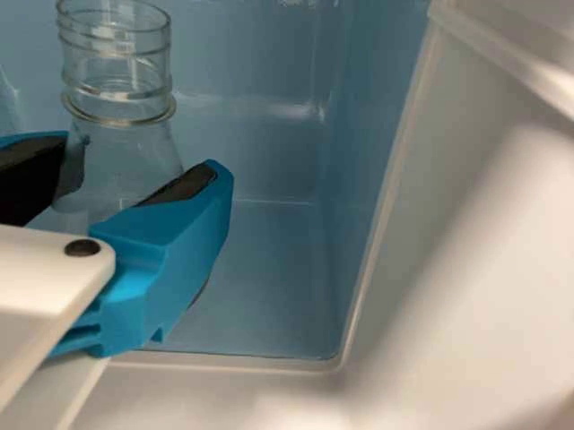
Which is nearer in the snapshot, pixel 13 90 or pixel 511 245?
pixel 511 245

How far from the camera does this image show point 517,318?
82mm

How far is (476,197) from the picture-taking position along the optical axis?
0.275 ft

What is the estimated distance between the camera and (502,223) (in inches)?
3.10

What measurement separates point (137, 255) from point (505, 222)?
0.073 metres

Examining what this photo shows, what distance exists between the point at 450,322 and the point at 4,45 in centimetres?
28.3

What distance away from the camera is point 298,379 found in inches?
6.63

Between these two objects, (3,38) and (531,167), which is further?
(3,38)

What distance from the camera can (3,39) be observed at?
0.235 metres

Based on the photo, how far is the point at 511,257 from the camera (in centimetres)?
7.9

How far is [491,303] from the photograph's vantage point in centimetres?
8.6

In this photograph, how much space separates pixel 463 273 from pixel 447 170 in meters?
0.024

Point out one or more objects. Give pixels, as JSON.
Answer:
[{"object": "flask", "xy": [117, 98]}]

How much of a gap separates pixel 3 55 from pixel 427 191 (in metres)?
0.267

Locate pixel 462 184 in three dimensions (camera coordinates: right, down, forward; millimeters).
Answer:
(39, -7, 88)

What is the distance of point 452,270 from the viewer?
92mm

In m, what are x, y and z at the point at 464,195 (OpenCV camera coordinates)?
(0.039, -0.004, 0.087)

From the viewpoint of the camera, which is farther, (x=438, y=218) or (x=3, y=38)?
(x=3, y=38)
